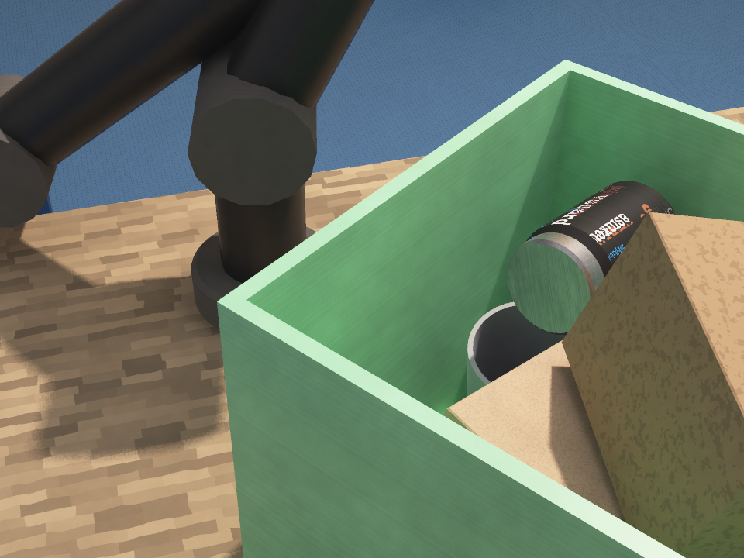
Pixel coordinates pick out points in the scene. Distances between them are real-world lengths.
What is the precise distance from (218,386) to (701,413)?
1.328 ft

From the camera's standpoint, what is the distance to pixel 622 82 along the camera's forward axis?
0.659 meters

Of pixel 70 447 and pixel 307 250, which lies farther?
pixel 70 447

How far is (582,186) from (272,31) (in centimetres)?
22.0

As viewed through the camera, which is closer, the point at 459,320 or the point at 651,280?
the point at 651,280

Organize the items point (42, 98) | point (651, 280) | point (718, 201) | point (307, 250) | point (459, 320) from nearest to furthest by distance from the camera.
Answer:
point (651, 280) < point (307, 250) < point (718, 201) < point (459, 320) < point (42, 98)

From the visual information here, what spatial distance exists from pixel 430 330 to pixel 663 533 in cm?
23.8

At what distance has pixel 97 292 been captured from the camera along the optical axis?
843mm

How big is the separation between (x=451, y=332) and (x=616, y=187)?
0.138m

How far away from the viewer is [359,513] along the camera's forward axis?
0.513 m

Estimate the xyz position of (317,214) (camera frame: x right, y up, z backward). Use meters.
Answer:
(-0.046, 0.054, -0.924)

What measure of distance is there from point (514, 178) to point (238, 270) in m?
0.226

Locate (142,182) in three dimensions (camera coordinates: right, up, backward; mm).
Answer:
(-432, 181, -2065)

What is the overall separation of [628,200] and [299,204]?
247 mm

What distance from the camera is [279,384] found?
50.1 cm

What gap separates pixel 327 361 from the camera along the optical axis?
471 mm

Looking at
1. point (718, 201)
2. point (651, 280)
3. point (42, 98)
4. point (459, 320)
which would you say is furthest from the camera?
point (42, 98)

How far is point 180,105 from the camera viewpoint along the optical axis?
7.491ft

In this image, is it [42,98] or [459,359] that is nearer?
[459,359]

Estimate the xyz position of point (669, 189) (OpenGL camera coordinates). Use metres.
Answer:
(0.180, 0.054, -0.667)

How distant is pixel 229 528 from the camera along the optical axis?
673 millimetres

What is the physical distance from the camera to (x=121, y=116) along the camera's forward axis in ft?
2.573

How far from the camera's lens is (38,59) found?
2.426 m
